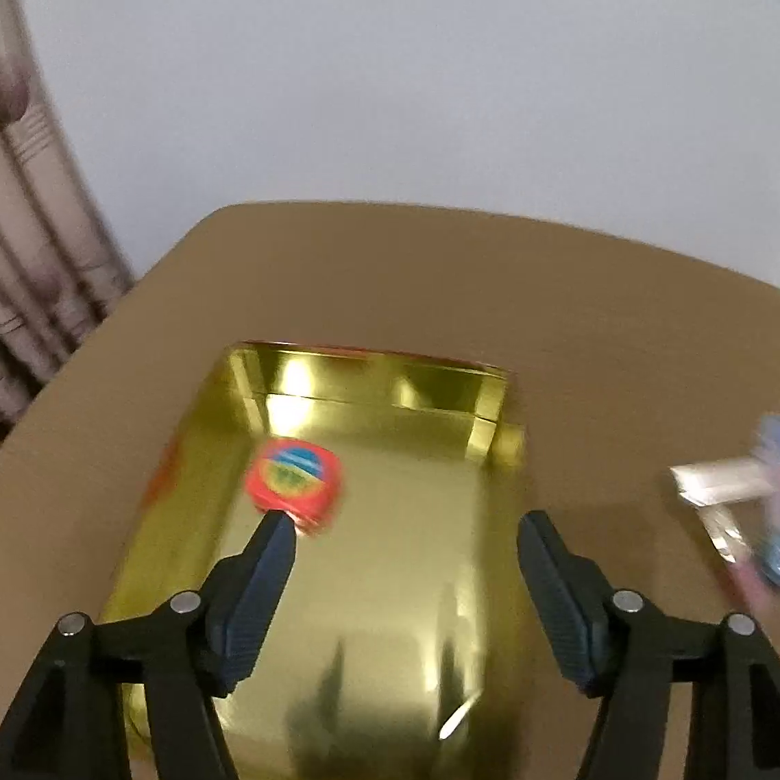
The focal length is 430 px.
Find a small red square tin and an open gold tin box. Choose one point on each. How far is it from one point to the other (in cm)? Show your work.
Small red square tin: pixel (295, 479), depth ≈ 21.9 cm
Open gold tin box: pixel (471, 602), depth ≈ 20.0 cm
Offset in the image plane ≈ 11.1 cm
Depth offset = 21.9 − 20.0 = 1.9 cm
Distance = √(offset in the image plane² + depth offset²) = √(11.1² + 1.9²) = 11.3 cm
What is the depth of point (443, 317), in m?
0.34
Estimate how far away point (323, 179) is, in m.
0.49
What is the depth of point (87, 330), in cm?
66.2
